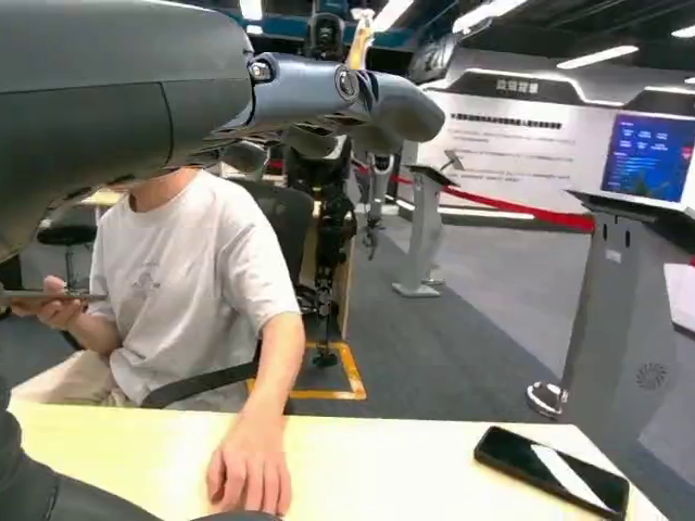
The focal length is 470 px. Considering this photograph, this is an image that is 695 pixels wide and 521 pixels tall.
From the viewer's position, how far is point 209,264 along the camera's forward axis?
0.807 meters

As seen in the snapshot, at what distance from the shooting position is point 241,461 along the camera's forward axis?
46.9 cm

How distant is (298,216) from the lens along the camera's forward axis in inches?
38.72

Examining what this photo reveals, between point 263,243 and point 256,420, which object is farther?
point 263,243

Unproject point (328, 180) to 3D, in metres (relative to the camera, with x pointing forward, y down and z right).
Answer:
(2.142, -0.362, -0.090)

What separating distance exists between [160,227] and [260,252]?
18.9cm

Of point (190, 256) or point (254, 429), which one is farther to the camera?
point (190, 256)

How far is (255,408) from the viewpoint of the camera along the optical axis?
540 millimetres

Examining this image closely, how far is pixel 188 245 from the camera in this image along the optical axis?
79.9 centimetres

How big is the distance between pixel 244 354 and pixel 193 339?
4.80 inches

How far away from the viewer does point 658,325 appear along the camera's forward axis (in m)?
1.380

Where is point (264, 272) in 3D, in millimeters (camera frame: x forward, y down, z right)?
(750, 20, -134)

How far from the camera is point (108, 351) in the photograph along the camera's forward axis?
2.874 ft

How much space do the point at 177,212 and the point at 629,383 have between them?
1349 mm

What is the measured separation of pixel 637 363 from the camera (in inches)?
55.29

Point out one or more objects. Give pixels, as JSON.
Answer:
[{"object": "blue wall display", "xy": [660, 157]}]

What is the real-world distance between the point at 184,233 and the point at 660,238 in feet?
4.045

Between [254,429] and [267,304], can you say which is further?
[267,304]
